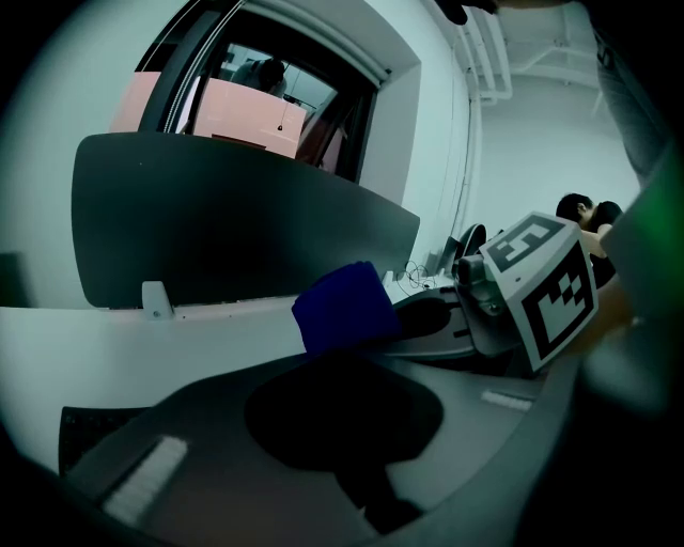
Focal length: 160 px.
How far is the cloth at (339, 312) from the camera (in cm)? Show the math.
Actual span ~ 8.6 cm
Edge pixels: (298, 327), (388, 295)
Span in the image = sqrt((388 - 298)**2 + (327 - 295)**2) = 96 px
Depth = focal length * actual span / span in the image = 160 * 8.6 / 96 = 14.3 cm
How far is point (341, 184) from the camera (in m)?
0.285
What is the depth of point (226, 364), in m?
0.152
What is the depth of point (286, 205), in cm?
23.9
